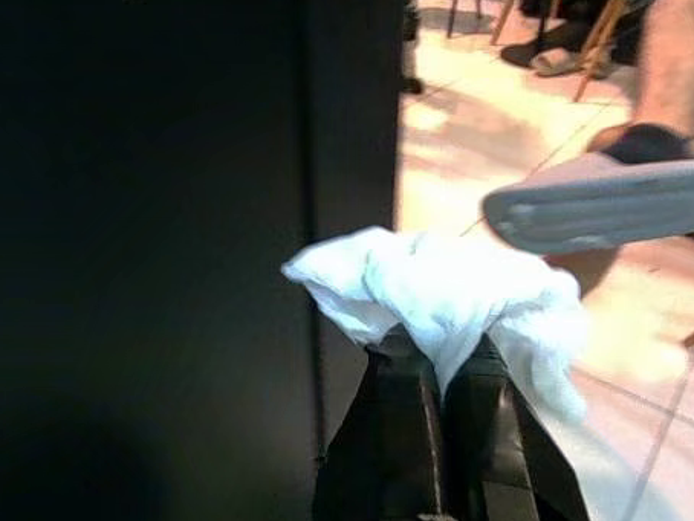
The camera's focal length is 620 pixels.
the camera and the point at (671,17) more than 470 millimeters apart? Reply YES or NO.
YES
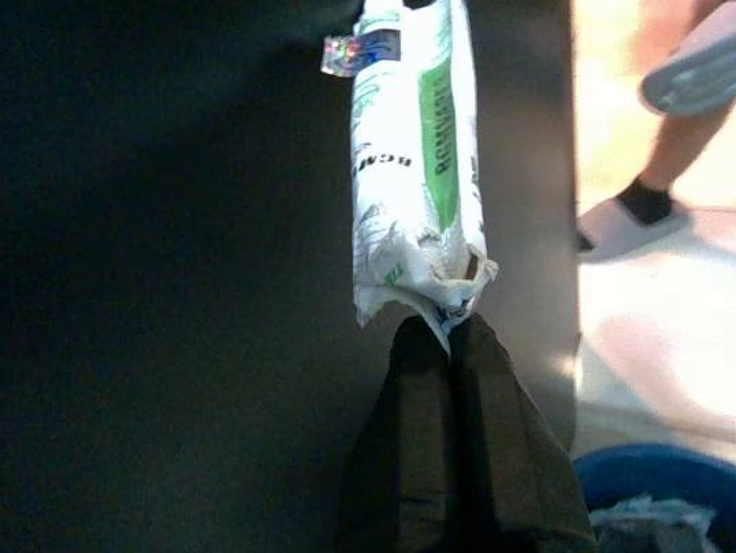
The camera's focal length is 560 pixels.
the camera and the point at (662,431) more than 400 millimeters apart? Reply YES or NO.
YES
